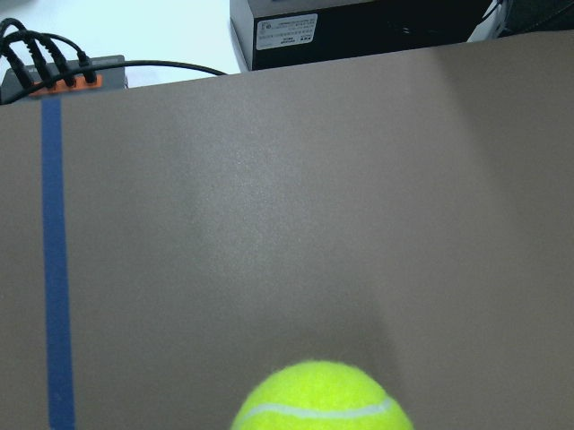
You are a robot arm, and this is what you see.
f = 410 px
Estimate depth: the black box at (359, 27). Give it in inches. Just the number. 14.0
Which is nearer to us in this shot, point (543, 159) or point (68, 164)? point (68, 164)
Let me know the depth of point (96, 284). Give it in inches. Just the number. 7.6
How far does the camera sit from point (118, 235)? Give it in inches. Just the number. 8.0
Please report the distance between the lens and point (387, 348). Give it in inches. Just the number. 7.7
